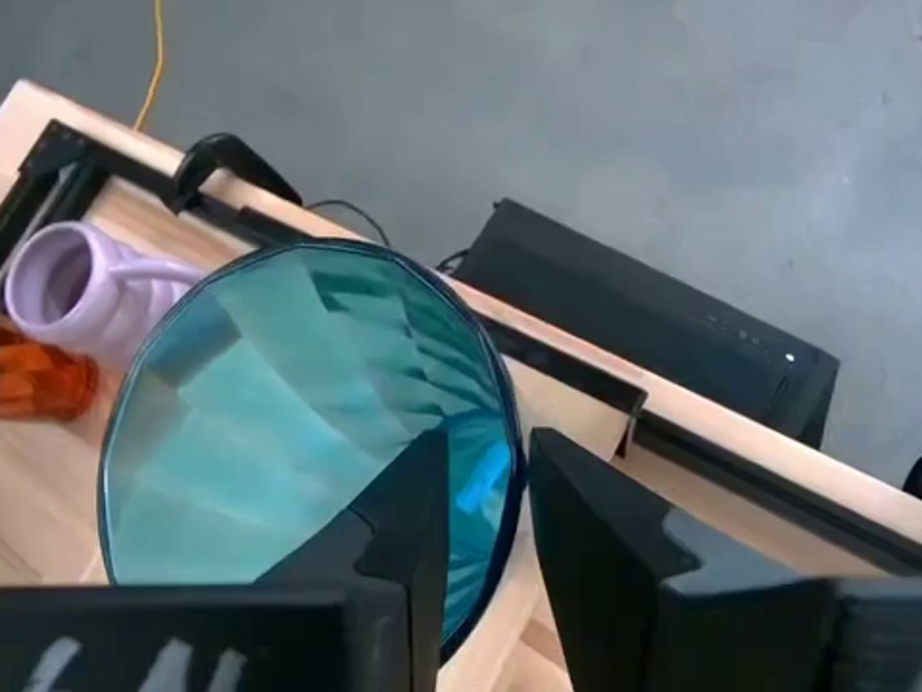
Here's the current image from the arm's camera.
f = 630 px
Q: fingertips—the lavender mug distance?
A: About 37.7 cm
